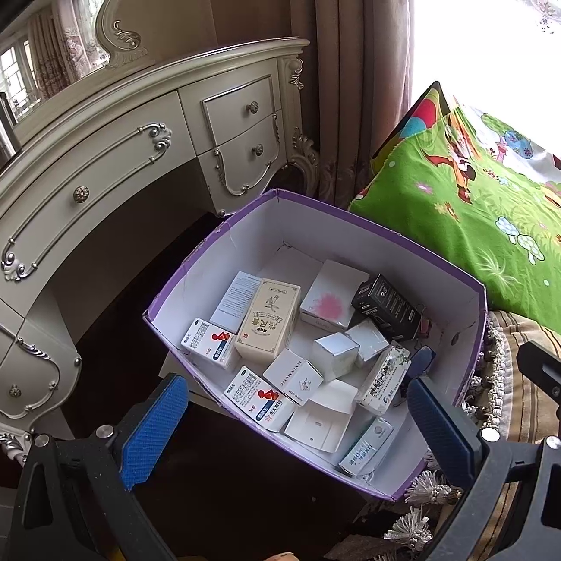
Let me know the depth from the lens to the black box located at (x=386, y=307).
Approximately 29.7 centimeters.
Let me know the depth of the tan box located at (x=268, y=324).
Approximately 30.4 centimeters.
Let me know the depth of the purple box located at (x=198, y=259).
Approximately 29.5 centimeters.
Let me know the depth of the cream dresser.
Approximately 30.2 centimeters.
